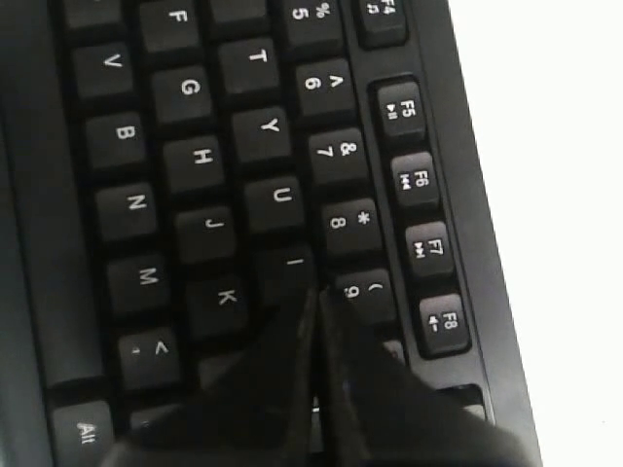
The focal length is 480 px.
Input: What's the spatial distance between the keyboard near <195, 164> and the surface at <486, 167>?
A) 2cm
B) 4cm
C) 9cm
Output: C
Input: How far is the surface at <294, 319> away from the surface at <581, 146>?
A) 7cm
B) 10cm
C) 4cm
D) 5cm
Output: B
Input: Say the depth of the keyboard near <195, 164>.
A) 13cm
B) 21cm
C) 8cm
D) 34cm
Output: A
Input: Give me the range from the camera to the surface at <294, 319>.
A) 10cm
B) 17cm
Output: A
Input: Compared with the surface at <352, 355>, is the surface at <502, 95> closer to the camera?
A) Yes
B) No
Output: B
